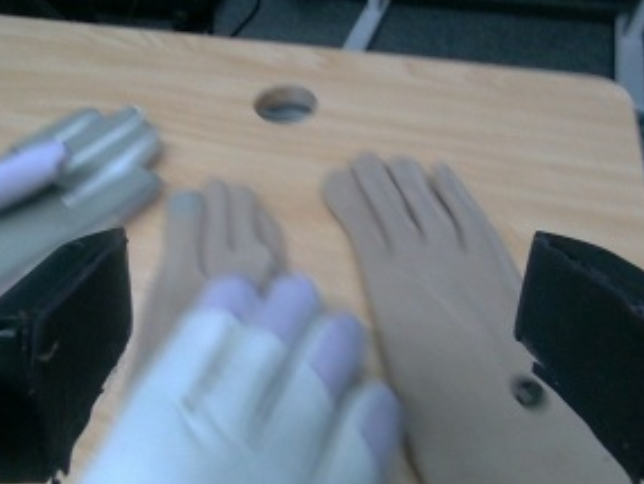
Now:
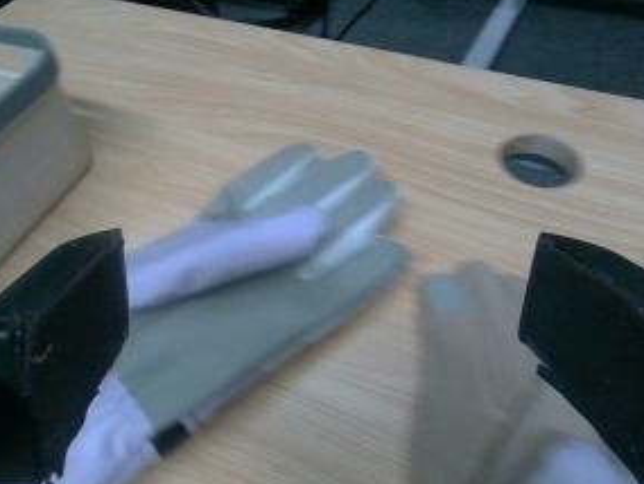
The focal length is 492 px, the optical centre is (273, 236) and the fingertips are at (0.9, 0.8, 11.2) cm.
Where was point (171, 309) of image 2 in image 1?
out of view
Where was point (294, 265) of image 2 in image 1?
[59, 194]
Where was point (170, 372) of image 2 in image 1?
out of view
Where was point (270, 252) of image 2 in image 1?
[21, 178]
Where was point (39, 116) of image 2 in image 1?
out of view
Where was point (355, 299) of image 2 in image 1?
[108, 215]
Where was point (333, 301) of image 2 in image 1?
[88, 218]
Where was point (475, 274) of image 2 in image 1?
[207, 187]
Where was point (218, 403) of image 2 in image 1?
out of view
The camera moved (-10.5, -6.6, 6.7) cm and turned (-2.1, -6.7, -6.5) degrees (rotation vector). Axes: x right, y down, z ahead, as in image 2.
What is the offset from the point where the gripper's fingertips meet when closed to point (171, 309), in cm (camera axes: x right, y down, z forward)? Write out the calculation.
Same point in image 1: out of view, so can't triangulate
Estimated depth ≈ 23.8 cm
Right of the camera = (x - centre x) · depth / focal length = (171 - 273) · 23.8 / 492 = -4.9 cm
Down from the camera = (y - centre y) · depth / focal length = (309 - 236) · 23.8 / 492 = 3.5 cm
From the fingertips = (right, down, depth) - fingertips = (-4.9, 3.5, 23.8) - (0.9, 0.8, 11.2) = (-5.8, 2.7, 12.6) cm
Between the fingers? no
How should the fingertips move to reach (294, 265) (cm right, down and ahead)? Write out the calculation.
Same point in image 1: (59, 194)
Lens distortion: small
Without the rotation = (59, 194) rotated by (2.1, 6.7, 6.5) degrees = (130, 158)
Parallax in x = 130 - 294 = -164 px
Pixels from centre = 130 - 273 = -143 px
Depth = (focal length · move right - pixels from centre · move ahead) / parallax = (492 · (-10.5) - (-143) · 6.7) / (-164) = (-5166 - (-958.1)) / (-164) = -4207.9 / (-164) = 25.7 cm
Right of the camera = (x - centre x) · depth / focal length = (294 - 273) · 25.7 / 492 = 1.1 cm
Down from the camera = (y - centre y) · depth / focal length = (265 - 236) · 25.7 / 492 = 1.5 cm
From the fingertips = (right, down, depth) - fingertips = (1.1, 1.5, 25.7) - (0.9, 0.8, 11.2) = (0.2, 0.7, 14.5) cm
Between the fingers? no
